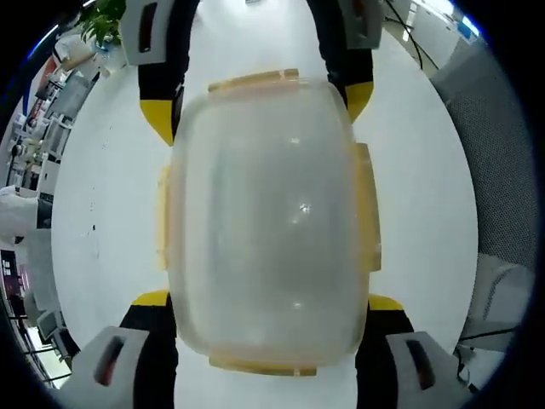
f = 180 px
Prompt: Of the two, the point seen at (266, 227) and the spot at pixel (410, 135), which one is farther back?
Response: spot at pixel (410, 135)

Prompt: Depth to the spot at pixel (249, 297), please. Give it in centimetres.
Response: 11.4

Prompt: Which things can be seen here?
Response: A translucent container with latches, gripper fingers with yellow tips, a white table, a green plant, a grey fabric surface and a cluttered room behind.

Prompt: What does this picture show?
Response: A fisheye view shows a translucent lidded container with yellowish side latches above a white table, between black and grey gripper parts with yellow tips.

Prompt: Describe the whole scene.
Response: A wide, round fisheye view looks down on a white tabletop, with a cloudy, see-through container with yellowish latches in the middle. Black and grey gripper parts with yellow tips reach in from the top and bottom. Around the table are a green plant, a grey fabric surface and a cluttered indoor space.

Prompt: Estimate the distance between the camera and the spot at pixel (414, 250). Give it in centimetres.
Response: 12.8

